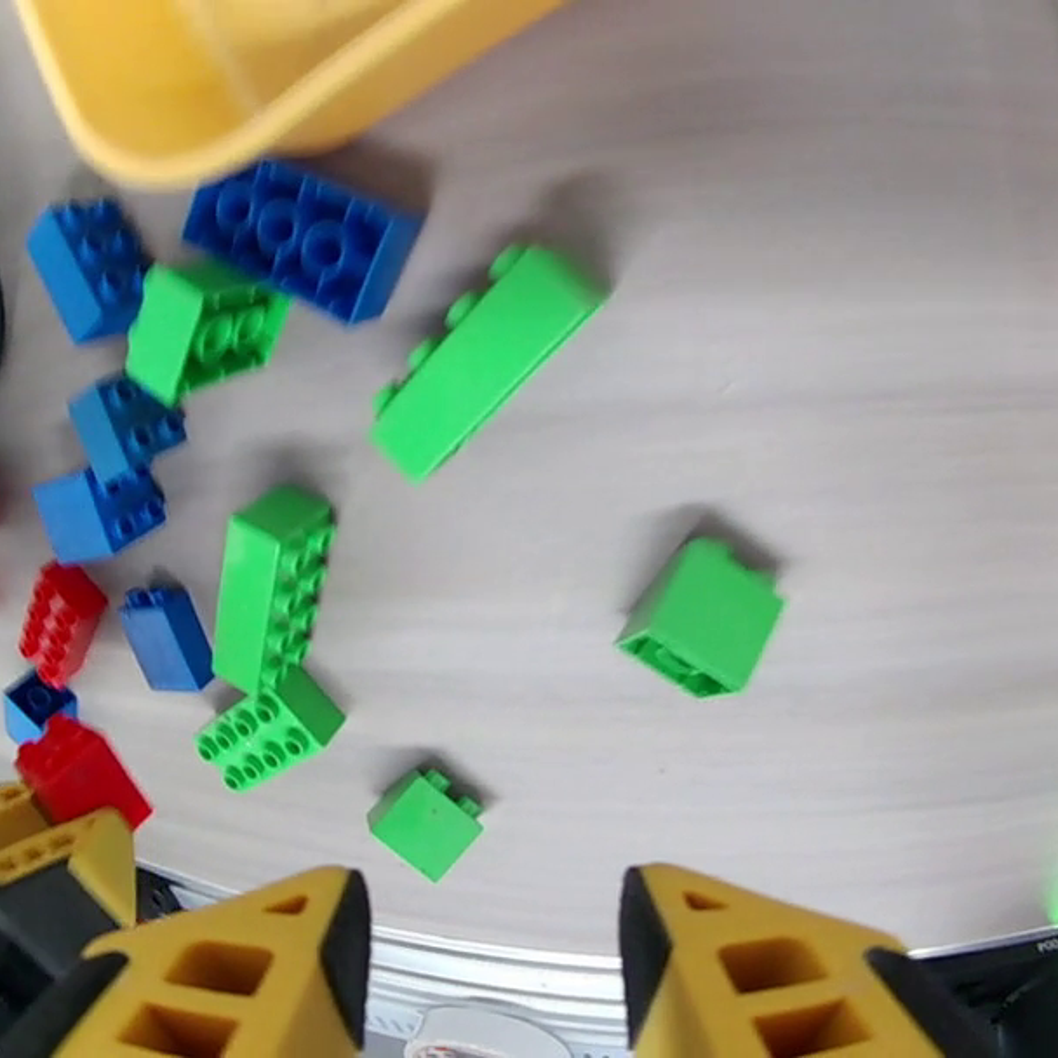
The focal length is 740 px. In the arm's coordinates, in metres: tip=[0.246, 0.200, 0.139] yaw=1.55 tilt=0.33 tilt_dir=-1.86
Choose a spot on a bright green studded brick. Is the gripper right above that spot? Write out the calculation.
Bright green studded brick: pixel (702, 622)
Where the gripper would land: (657, 545)
Offset right in the image ≈ 0.015 m
Offset up in the image ≈ -0.009 m
Image right, in the arm's axes = (cos(yaw), sin(yaw)) = (cos(1.55), sin(1.55)) = (0.021, 1.000)
Image up, in the arm's axes = (-sin(yaw), cos(yaw)) = (-1.000, 0.021)
Move = offset right × image right + offset up × image up = 0.015 × (0.021, 1.000) + (-0.009) × (-1.000, 0.021) = (0.009, 0.015) m
Goal = tip + move = (0.246, 0.200) + (0.009, 0.015) = (0.255, 0.215) m
Distance to move = √(0.009² + 0.015²) = 0.017 m
Lined up (within 0.02 m)? 0.017 < 0.02, so yes
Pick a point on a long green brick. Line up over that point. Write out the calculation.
Long green brick: pixel (508, 328)
Where the gripper would land: (657, 545)
Offset right in the image ≈ -0.032 m
Offset up in the image ≈ 0.061 m
Image right, in the arm's axes = (cos(yaw), sin(yaw)) = (cos(1.55), sin(1.55)) = (0.021, 1.000)
Image up, in the arm's axes = (-sin(yaw), cos(yaw)) = (-1.000, 0.021)
Move = offset right × image right + offset up × image up = -0.032 × (0.021, 1.000) + 0.061 × (-1.000, 0.021) = (-0.062, -0.031) m
Goal = tip + move = (0.246, 0.200) + (-0.062, -0.031) = (0.184, 0.169) m
Distance to move = √((-0.062)² + (-0.031)²) = 0.069 m
Already lined up (within 0.02 m)? 0.069 ≥ 0.02, so no
